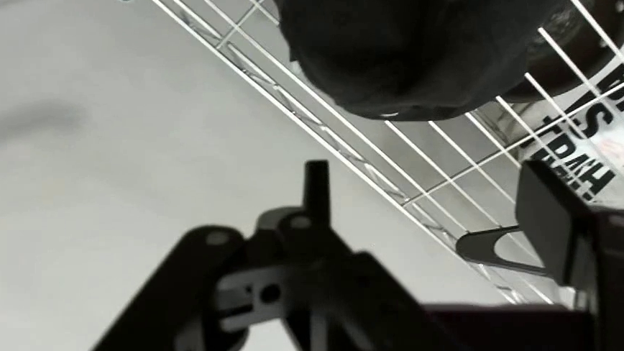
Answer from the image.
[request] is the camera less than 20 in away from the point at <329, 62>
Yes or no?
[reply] Yes.
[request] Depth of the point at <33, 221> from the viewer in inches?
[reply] 24.0 in.
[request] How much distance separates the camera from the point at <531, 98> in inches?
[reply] 28.1 in.
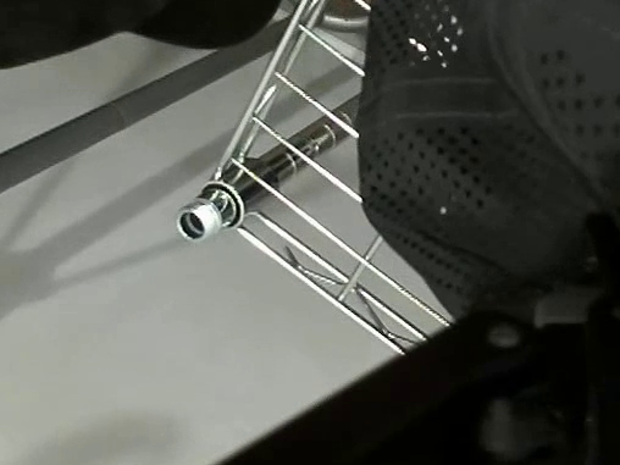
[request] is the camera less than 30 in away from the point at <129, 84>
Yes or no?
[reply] No.
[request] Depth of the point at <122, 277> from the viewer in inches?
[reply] 36.5 in.
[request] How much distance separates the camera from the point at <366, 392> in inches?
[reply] 4.4 in.
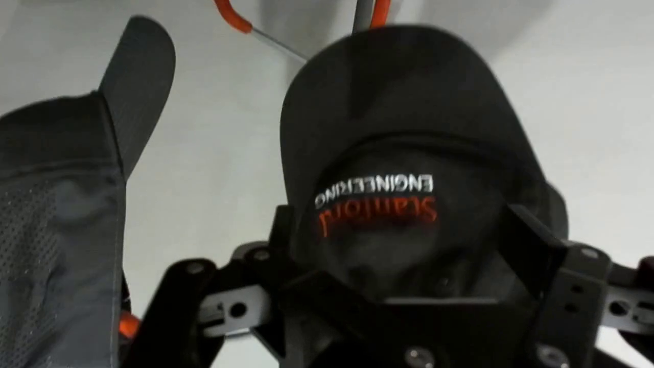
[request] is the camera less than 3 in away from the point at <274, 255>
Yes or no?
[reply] No.
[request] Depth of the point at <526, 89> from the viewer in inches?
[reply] 25.8 in.
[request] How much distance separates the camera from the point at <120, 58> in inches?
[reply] 10.9 in.
